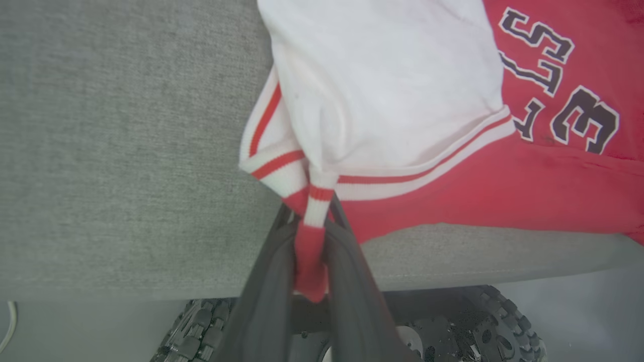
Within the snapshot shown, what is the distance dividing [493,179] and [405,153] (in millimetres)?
80

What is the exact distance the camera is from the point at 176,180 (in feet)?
0.362

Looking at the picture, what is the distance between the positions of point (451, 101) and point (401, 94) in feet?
0.093

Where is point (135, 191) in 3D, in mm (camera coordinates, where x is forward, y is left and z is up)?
(107, 82, -8)

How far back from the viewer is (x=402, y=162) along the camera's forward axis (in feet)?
0.394

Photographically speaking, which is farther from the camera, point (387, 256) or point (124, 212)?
point (387, 256)

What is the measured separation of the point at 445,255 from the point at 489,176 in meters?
0.064

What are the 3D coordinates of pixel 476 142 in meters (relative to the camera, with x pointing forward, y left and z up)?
(0.131, -0.084, 0.017)

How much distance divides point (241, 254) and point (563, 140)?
24.7cm

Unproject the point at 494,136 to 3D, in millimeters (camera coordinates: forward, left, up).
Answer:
(134, -96, 21)

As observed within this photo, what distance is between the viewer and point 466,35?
11.6 centimetres

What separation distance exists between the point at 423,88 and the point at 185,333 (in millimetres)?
344

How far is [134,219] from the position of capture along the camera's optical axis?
109mm

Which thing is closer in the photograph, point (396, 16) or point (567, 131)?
point (396, 16)

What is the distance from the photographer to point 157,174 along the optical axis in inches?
4.25

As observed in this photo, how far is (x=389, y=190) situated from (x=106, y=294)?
0.473ft

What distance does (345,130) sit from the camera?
0.102 meters

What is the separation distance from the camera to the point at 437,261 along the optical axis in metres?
0.176

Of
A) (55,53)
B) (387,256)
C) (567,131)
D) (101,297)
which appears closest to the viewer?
(55,53)

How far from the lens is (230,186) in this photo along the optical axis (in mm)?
118

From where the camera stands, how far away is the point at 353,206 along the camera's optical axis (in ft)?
0.391

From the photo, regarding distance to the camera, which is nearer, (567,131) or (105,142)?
(105,142)

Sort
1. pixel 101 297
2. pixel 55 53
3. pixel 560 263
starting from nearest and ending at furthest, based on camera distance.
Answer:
pixel 55 53 → pixel 101 297 → pixel 560 263
